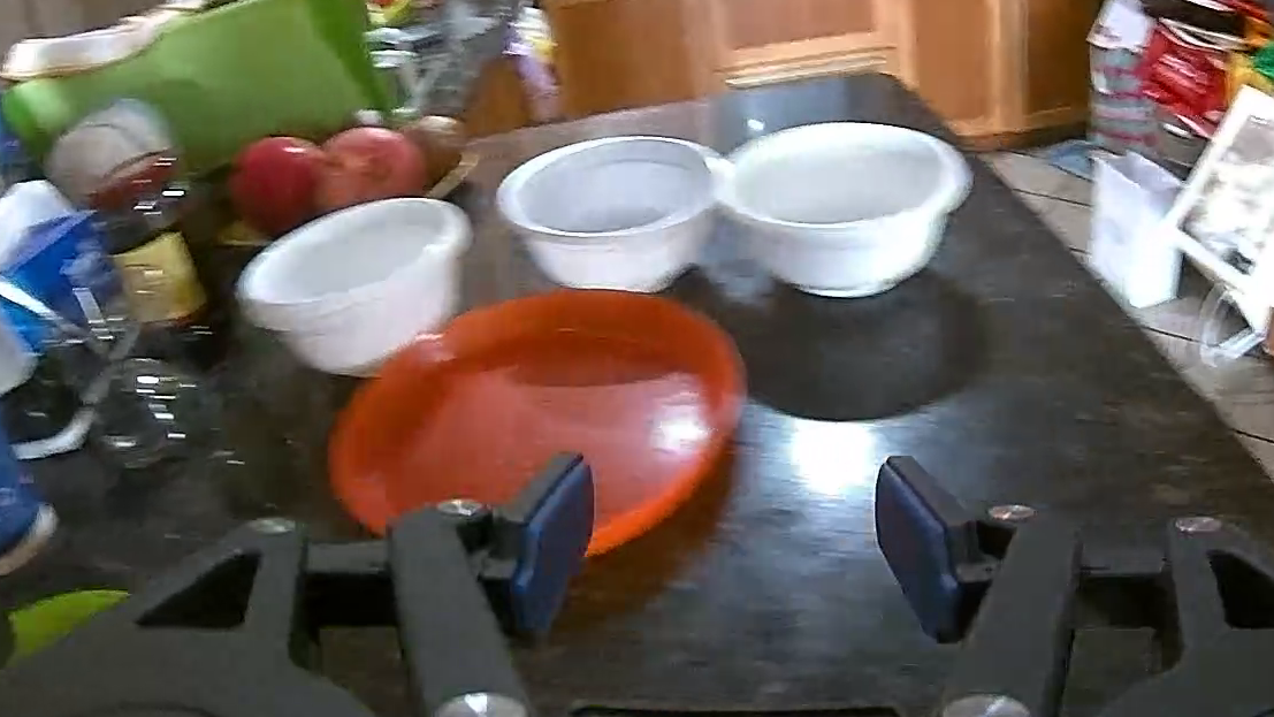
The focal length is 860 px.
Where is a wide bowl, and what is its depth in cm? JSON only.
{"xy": [854, 175], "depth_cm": 49.4}
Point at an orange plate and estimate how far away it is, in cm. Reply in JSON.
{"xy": [631, 382], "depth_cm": 40.6}
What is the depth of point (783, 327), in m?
0.444
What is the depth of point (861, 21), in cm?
267.1
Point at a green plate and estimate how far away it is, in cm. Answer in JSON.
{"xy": [42, 622], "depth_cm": 25.6}
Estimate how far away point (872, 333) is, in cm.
43.2
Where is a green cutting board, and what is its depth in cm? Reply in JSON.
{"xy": [272, 60], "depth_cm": 67.4}
